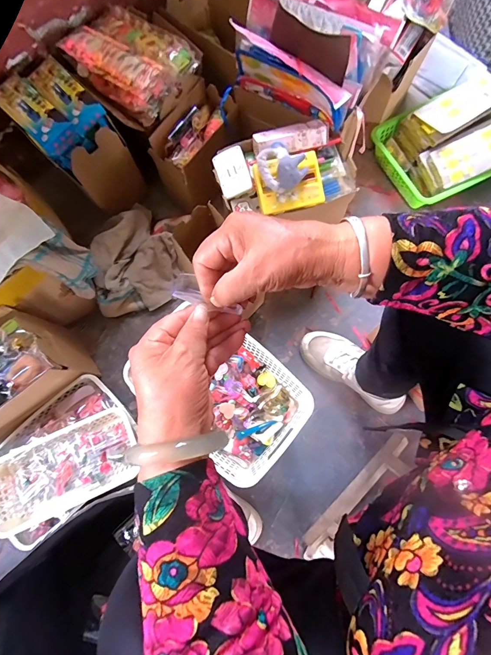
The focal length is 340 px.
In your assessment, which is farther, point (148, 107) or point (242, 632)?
point (148, 107)

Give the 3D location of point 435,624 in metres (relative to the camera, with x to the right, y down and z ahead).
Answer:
(0.102, 0.159, 0.180)

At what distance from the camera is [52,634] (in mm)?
598

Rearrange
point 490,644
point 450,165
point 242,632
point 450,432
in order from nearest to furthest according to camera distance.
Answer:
1. point 490,644
2. point 242,632
3. point 450,432
4. point 450,165

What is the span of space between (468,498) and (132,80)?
2.741 feet

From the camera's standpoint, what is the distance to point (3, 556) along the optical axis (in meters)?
0.700

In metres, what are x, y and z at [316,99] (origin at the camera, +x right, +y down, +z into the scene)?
(0.127, -0.407, 0.630)

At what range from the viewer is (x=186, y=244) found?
0.656 m

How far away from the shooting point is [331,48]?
1.849 ft

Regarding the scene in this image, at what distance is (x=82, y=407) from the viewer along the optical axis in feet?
2.203

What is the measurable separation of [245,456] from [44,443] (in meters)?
0.369

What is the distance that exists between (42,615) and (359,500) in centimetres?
62.4

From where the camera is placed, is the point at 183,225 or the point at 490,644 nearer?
the point at 490,644

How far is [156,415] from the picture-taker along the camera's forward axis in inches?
9.12

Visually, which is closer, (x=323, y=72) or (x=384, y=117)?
(x=323, y=72)

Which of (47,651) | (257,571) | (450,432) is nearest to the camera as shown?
(257,571)

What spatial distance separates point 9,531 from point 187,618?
559mm

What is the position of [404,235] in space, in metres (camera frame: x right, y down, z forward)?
(0.114, -0.065, 0.250)

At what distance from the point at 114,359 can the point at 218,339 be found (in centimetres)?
58.3

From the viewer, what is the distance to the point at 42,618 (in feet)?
1.960

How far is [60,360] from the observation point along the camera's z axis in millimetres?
615

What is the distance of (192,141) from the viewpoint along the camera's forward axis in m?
0.768

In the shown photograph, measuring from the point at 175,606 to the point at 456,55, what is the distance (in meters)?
1.257
